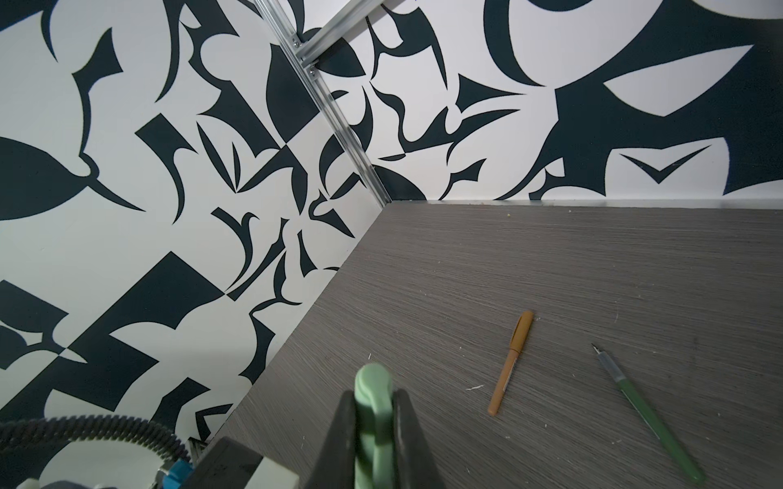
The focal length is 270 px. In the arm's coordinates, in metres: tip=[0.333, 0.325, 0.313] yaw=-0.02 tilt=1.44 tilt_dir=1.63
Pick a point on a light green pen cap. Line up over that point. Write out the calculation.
Light green pen cap: at (372, 379)
Spot straight below the gripper: (370, 403)
Offset right in the image: about 0.007 m
Offset up in the image: about 0.000 m
Image right, in the arm's axes = (cos(yaw), sin(yaw)) = (cos(-0.02), sin(-0.02)) = (1.000, -0.020)
Image up, in the arm's axes = (-sin(yaw), cos(yaw)) = (0.020, 1.000)
Move = offset right * image right + offset up * image up = 0.007 * (1.000, -0.020) + 0.000 * (0.020, 1.000) = (0.007, 0.000) m
Goal = tip + move = (0.333, 0.325) + (0.007, 0.000) = (0.340, 0.325) m
Length of the move = sqrt(0.007^2 + 0.000^2) = 0.007 m
Already lined up (within 0.02 m)? 0.007 < 0.02, so yes
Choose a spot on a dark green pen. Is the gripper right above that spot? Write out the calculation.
Dark green pen: at (643, 406)
Spot straight below the gripper: (370, 403)
Offset right in the image: about 0.135 m
Offset up in the image: about 0.082 m
Image right, in the arm's axes = (cos(yaw), sin(yaw)) = (cos(-0.02), sin(-0.02)) = (1.000, -0.020)
Image up, in the arm's axes = (-sin(yaw), cos(yaw)) = (0.020, 1.000)
Move = offset right * image right + offset up * image up = 0.135 * (1.000, -0.020) + 0.082 * (0.020, 1.000) = (0.137, 0.079) m
Goal = tip + move = (0.333, 0.325) + (0.137, 0.079) = (0.470, 0.404) m
Length of the move = sqrt(0.137^2 + 0.079^2) = 0.158 m
Lined up (within 0.02 m)? 0.158 >= 0.02, so no
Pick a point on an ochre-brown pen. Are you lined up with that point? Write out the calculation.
Ochre-brown pen: at (510, 363)
Spot straight below the gripper: (370, 403)
Offset right in the image: about 0.039 m
Offset up in the image: about 0.155 m
Image right, in the arm's axes = (cos(yaw), sin(yaw)) = (cos(-0.02), sin(-0.02)) = (1.000, -0.020)
Image up, in the arm's axes = (-sin(yaw), cos(yaw)) = (0.020, 1.000)
Move = offset right * image right + offset up * image up = 0.039 * (1.000, -0.020) + 0.155 * (0.020, 1.000) = (0.042, 0.154) m
Goal = tip + move = (0.333, 0.325) + (0.042, 0.154) = (0.375, 0.479) m
Length of the move = sqrt(0.042^2 + 0.154^2) = 0.160 m
Lined up (within 0.02 m)? 0.160 >= 0.02, so no
